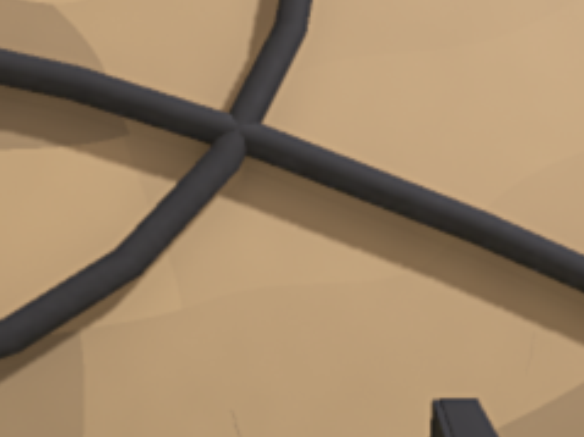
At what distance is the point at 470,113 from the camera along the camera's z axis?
7.76 inches

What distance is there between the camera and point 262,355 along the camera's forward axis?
0.176 metres

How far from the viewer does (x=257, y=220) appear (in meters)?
0.183

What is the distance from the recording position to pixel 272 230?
18.3 cm

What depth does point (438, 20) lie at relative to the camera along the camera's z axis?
0.202 m

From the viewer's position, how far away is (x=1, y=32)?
185 millimetres

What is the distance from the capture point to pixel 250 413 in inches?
6.78

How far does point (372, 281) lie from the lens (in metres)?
0.183

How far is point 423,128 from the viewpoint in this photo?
194mm
